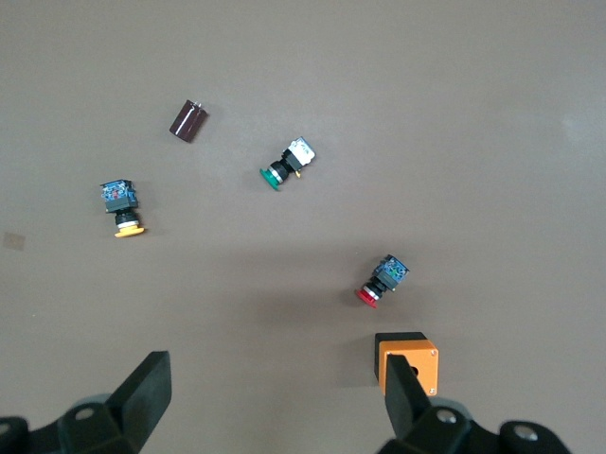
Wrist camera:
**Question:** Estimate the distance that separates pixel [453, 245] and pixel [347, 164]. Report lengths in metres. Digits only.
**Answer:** 0.206

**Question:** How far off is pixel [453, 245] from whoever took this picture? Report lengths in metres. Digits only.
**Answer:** 0.561

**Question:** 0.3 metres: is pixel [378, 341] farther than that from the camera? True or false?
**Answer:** True

